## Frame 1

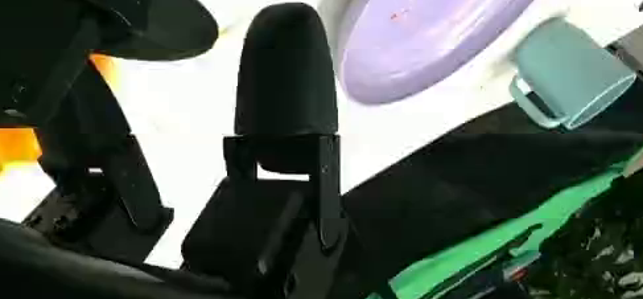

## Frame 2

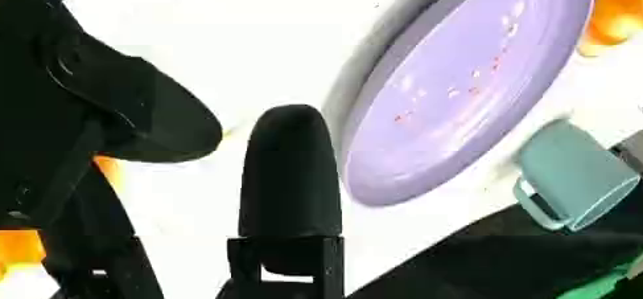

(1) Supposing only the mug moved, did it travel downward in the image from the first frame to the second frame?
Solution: Yes.
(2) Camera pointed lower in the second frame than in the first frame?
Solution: No.
